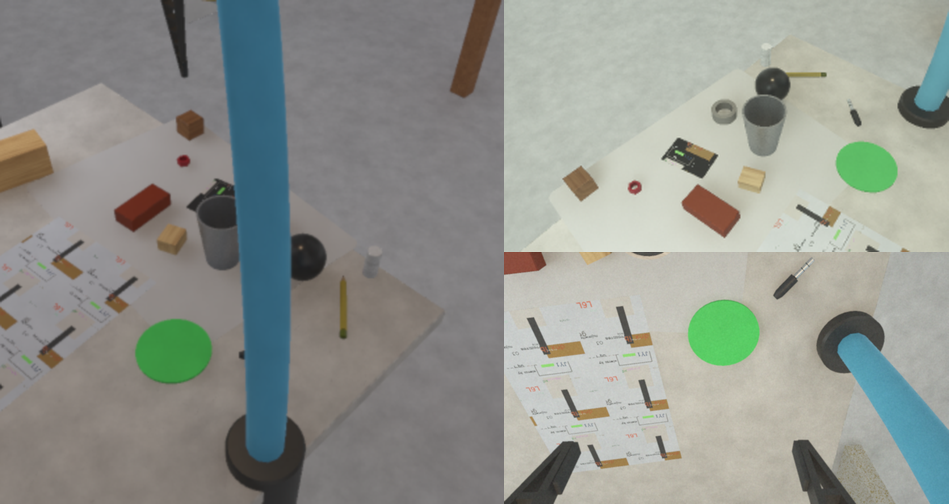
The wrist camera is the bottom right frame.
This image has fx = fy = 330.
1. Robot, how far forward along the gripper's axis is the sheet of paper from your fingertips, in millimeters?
312 mm
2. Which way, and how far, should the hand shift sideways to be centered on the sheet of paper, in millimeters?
170 mm left
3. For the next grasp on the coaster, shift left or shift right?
Right
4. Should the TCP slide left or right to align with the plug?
Right
